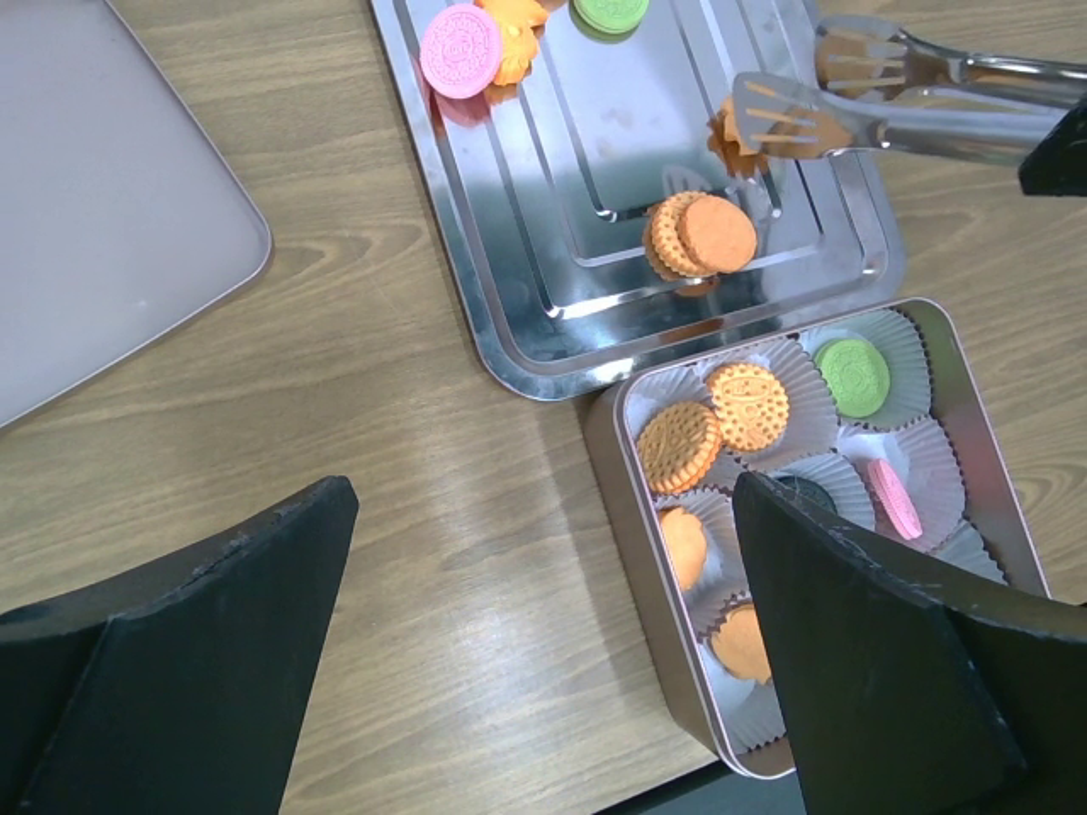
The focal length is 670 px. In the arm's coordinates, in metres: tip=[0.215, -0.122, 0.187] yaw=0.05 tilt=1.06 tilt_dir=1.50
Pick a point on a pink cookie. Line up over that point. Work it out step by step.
Pink cookie: pixel (462, 41)
Where the gripper would land: (471, 510)
Error right in the image ≈ -0.009 m
Error up in the image ≈ 0.236 m
Image right, in the arm's axes = (cos(yaw), sin(yaw)) = (cos(0.05), sin(0.05)) = (0.999, 0.050)
Image up, in the arm's axes = (-sin(yaw), cos(yaw)) = (-0.050, 0.999)
Move = error right × image right + error up × image up = -0.009 × (0.999, 0.050) + 0.236 × (-0.050, 0.999) = (-0.021, 0.235) m
Goal = tip + move = (0.215, -0.122) + (-0.021, 0.235) = (0.194, 0.113) m
Length of the move = √((-0.021)² + 0.235²) = 0.236 m
Lined up before the move (within 0.02 m)? 0.236 ≥ 0.02, so no
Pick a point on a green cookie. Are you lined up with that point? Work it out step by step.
Green cookie: pixel (855, 369)
Where the gripper would land: (471, 510)
Error right in the image ≈ 0.213 m
Error up in the image ≈ 0.076 m
Image right, in the arm's axes = (cos(yaw), sin(yaw)) = (cos(0.05), sin(0.05)) = (0.999, 0.050)
Image up, in the arm's axes = (-sin(yaw), cos(yaw)) = (-0.050, 0.999)
Move = error right × image right + error up × image up = 0.213 × (0.999, 0.050) + 0.076 × (-0.050, 0.999) = (0.209, 0.087) m
Goal = tip + move = (0.215, -0.122) + (0.209, 0.087) = (0.424, -0.035) m
Length of the move = √(0.209² + 0.087²) = 0.226 m
Lined up (within 0.02 m)? 0.226 ≥ 0.02, so no
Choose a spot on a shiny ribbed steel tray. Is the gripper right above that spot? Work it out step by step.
Shiny ribbed steel tray: pixel (546, 187)
Where the gripper would land: (471, 510)
Error right in the image ≈ 0.038 m
Error up in the image ≈ 0.172 m
Image right, in the arm's axes = (cos(yaw), sin(yaw)) = (cos(0.05), sin(0.05)) = (0.999, 0.050)
Image up, in the arm's axes = (-sin(yaw), cos(yaw)) = (-0.050, 0.999)
Move = error right × image right + error up × image up = 0.038 × (0.999, 0.050) + 0.172 × (-0.050, 0.999) = (0.029, 0.174) m
Goal = tip + move = (0.215, -0.122) + (0.029, 0.174) = (0.244, 0.052) m
Length of the move = √(0.029² + 0.174²) = 0.176 m
Lined up (within 0.02 m)? 0.176 ≥ 0.02, so no
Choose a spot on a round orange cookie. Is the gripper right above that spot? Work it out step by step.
Round orange cookie: pixel (749, 394)
Where the gripper would land: (471, 510)
Error right in the image ≈ 0.145 m
Error up in the image ≈ 0.060 m
Image right, in the arm's axes = (cos(yaw), sin(yaw)) = (cos(0.05), sin(0.05)) = (0.999, 0.050)
Image up, in the arm's axes = (-sin(yaw), cos(yaw)) = (-0.050, 0.999)
Move = error right × image right + error up × image up = 0.145 × (0.999, 0.050) + 0.060 × (-0.050, 0.999) = (0.142, 0.067) m
Goal = tip + move = (0.215, -0.122) + (0.142, 0.067) = (0.357, -0.055) m
Length of the move = √(0.142² + 0.067²) = 0.157 m
Lined up (within 0.02 m)? 0.157 ≥ 0.02, so no
